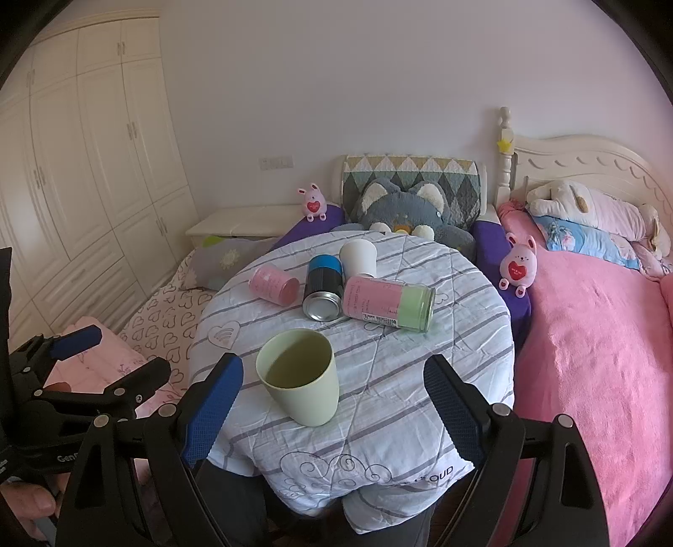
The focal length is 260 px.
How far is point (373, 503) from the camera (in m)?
0.27
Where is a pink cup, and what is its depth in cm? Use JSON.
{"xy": [274, 286], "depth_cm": 43.0}
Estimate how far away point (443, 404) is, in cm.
9.1
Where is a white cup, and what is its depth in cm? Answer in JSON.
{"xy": [359, 258], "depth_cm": 44.9}
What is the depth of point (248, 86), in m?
1.19
